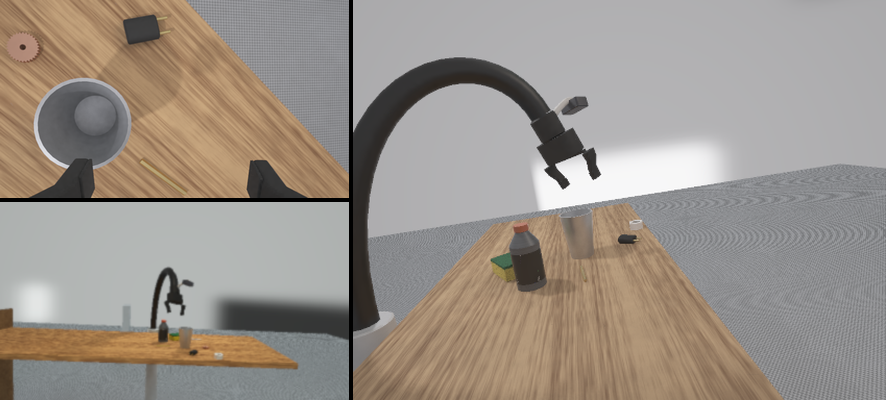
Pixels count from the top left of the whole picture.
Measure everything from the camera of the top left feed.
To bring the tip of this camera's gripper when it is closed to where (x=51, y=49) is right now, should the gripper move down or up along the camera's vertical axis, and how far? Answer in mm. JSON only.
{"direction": "up", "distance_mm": 111}

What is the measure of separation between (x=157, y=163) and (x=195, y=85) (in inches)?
4.81

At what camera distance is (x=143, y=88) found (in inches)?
13.81

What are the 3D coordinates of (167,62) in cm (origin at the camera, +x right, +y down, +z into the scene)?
(-1.0, -5.0, 35.8)

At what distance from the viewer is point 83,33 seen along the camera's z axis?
33.4 centimetres

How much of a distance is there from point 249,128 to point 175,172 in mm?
128

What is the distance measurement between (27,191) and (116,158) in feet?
0.38

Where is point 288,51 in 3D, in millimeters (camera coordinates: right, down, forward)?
(564, -238, 1269)

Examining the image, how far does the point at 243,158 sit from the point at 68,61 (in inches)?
11.09

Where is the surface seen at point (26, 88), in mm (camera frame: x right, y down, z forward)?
(-185, -13, 320)

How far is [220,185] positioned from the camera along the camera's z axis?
1.233 feet

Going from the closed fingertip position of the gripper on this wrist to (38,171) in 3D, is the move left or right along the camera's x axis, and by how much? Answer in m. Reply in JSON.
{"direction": "left", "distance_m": 0.170}

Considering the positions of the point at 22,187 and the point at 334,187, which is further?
the point at 334,187

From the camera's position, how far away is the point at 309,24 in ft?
4.25

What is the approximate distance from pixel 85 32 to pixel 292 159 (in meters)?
0.36

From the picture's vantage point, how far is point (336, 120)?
133.2cm

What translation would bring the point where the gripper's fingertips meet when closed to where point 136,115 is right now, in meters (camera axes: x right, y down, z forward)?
(-0.050, -0.025, 0.187)

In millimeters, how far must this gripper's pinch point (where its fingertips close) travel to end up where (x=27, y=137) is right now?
242

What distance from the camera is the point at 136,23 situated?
12.93 inches

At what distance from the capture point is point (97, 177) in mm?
339

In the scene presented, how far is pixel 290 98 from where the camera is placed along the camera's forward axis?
50.16 inches

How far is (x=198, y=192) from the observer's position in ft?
1.21

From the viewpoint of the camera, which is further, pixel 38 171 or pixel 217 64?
pixel 217 64

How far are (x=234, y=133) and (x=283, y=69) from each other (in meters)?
1.01

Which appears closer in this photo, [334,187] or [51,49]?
[51,49]
